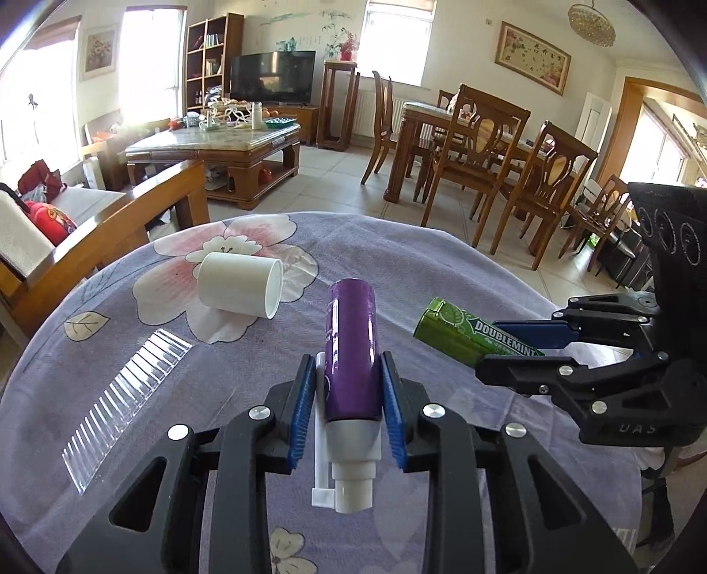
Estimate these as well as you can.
<question>What's the camera's distance to the flowered purple cloth? Give it in centimeters. Number only.</question>
<answer>16.1</answer>
<question>need width of the purple tube
Give it in centimeters. Number only.</question>
<answer>2.3</answer>
